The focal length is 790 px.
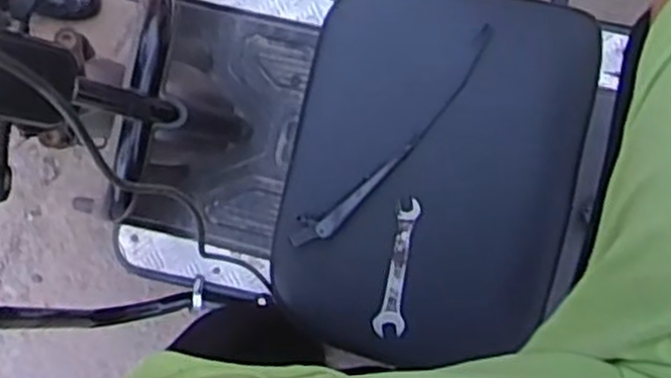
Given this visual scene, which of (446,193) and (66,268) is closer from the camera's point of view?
(446,193)

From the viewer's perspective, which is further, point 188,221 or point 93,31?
point 93,31

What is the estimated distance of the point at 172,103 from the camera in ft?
3.42

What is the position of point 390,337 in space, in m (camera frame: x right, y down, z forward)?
(0.067, 0.180, 0.959)

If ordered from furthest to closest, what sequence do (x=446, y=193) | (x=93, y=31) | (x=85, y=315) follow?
(x=93, y=31), (x=85, y=315), (x=446, y=193)

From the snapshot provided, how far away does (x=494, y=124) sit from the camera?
0.90 metres

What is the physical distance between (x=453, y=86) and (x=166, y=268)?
2.395ft

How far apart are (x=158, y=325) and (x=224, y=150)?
47.3 centimetres

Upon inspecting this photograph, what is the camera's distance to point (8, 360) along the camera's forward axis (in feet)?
5.56

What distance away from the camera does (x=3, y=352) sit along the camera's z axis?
1.70 meters

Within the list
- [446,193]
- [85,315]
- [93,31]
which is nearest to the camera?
[446,193]

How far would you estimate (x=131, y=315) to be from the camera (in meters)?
1.40

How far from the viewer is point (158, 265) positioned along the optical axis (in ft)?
4.72

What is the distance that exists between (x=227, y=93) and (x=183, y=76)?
0.29 m

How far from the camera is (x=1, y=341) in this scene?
5.555 ft

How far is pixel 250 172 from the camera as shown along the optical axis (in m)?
1.40

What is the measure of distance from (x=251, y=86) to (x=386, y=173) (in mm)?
511

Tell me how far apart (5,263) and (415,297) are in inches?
42.64

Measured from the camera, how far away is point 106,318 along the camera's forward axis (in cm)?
137.7

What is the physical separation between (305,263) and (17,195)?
3.092 feet

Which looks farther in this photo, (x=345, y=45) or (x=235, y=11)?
(x=235, y=11)

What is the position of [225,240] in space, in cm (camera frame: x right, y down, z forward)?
(-19.7, 9.2, 141.0)

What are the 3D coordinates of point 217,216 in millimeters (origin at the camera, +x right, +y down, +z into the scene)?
(-211, 50, 1404)
